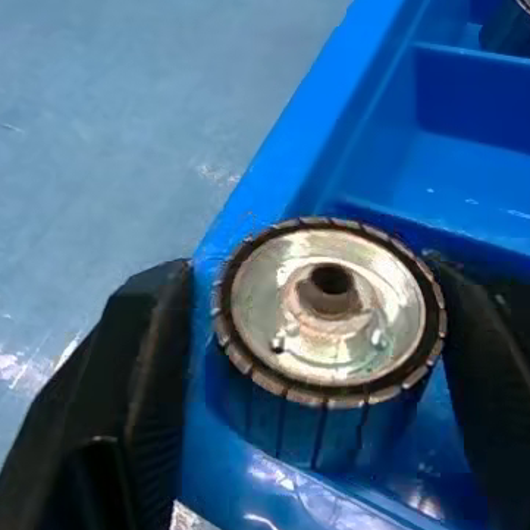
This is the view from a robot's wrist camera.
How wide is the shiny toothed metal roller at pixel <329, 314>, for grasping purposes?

Approximately 3.5 cm

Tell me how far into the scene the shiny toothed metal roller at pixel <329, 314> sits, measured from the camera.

Approximately 9.2 cm

